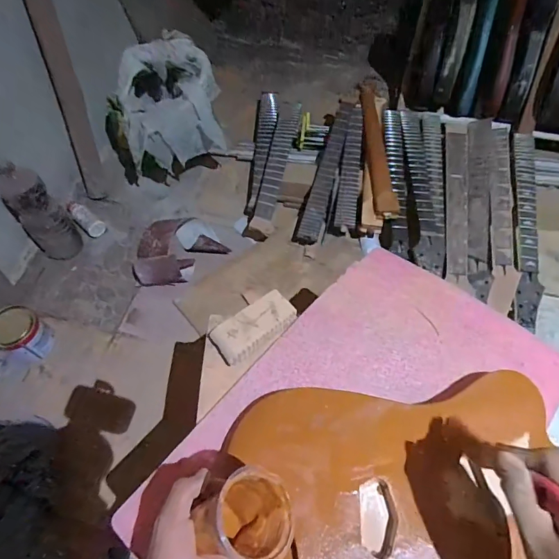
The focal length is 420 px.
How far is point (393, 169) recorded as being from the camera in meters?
1.334

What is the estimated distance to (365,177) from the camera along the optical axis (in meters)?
1.207

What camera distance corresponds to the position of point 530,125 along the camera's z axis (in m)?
1.244

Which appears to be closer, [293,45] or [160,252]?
[160,252]

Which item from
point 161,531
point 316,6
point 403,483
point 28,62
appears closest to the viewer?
point 161,531

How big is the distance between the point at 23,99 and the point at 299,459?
111.4 cm

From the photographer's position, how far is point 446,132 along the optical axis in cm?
127.4

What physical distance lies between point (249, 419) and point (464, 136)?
1134 mm

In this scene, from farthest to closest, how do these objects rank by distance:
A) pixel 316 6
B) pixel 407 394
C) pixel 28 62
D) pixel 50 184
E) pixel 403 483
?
pixel 316 6 → pixel 50 184 → pixel 28 62 → pixel 407 394 → pixel 403 483

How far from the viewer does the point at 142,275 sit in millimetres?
1104

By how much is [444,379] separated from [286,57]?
140.7cm

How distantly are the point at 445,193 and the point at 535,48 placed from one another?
1.504 feet

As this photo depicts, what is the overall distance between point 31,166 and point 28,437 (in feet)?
2.208

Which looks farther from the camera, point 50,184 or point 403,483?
point 50,184

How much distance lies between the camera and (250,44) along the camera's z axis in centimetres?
151.7

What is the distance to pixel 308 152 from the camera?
1.311 m

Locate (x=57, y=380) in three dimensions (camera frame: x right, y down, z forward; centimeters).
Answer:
(-52.0, 23.7, 97.7)

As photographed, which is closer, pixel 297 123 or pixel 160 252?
pixel 160 252

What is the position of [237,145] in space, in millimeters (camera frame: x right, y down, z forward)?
(-136, -432, 1347)

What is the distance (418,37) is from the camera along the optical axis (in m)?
1.263

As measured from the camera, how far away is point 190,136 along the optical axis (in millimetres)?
1155

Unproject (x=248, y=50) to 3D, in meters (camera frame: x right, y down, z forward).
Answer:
(-0.113, -0.835, 1.522)

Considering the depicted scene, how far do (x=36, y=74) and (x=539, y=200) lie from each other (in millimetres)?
1419
